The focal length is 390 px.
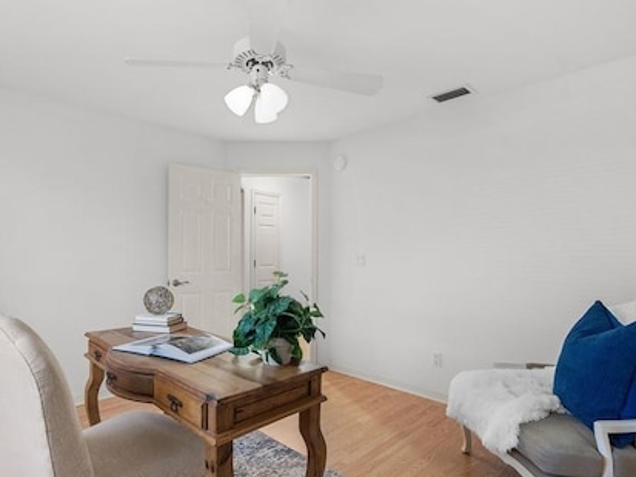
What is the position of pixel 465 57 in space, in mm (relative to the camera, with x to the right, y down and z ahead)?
(879, -1076, 2506)

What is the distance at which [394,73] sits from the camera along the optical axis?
2678 mm

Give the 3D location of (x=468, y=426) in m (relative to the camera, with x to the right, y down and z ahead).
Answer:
(0.78, 1.00, 2.01)

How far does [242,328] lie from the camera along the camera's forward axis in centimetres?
141

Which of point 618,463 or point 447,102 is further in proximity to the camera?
point 447,102

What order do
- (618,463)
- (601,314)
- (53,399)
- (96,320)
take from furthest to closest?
(96,320) > (601,314) > (618,463) > (53,399)

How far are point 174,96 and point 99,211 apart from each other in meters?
1.15

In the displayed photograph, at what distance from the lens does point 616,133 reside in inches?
101

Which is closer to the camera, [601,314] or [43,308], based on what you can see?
[601,314]

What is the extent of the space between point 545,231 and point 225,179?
2.87 meters

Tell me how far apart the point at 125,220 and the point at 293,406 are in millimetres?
2676

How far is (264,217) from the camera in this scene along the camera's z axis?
5768mm

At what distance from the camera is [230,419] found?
116cm

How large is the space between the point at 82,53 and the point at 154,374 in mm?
2030

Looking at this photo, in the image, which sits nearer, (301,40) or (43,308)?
(301,40)

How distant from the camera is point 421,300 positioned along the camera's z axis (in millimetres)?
3437

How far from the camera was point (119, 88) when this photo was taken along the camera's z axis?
280 centimetres

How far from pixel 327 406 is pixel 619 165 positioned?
2.60 m

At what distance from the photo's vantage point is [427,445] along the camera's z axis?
2.46 m

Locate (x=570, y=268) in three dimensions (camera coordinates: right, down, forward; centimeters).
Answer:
(165, 21, 267)

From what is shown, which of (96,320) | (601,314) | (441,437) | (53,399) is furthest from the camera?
(96,320)

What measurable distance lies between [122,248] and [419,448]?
282 cm

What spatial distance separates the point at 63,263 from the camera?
9.71 ft
